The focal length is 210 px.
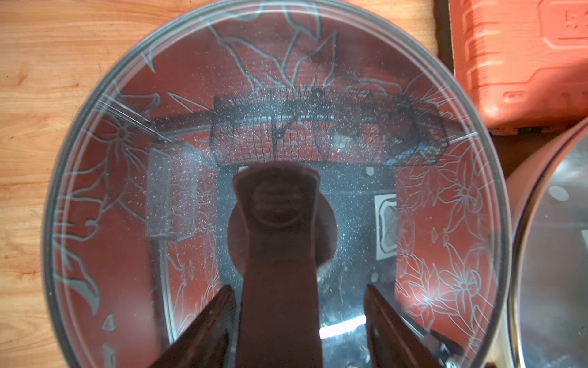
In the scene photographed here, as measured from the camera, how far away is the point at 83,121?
14.0 centimetres

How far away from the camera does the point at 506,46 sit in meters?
0.18

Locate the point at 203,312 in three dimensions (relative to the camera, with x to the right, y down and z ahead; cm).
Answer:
(-3.5, 4.7, 7.7)

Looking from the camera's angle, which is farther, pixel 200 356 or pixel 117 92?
pixel 117 92

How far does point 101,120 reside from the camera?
5.82 inches

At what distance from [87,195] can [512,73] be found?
359mm

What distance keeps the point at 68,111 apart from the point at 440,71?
1.191 feet

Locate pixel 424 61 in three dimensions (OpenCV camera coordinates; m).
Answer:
(0.089, -0.077, 0.144)

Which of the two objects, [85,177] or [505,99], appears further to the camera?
[505,99]

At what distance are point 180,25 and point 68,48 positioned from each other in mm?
197

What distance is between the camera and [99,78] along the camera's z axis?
23.0cm

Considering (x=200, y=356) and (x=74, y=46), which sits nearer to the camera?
(x=200, y=356)

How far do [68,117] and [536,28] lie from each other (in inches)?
18.73

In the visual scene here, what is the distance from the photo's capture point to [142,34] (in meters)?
0.23

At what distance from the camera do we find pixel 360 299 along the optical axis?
0.20 metres

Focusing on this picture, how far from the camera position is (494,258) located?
0.15 m

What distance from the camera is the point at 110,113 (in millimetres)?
150

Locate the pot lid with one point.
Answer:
(127, 197)
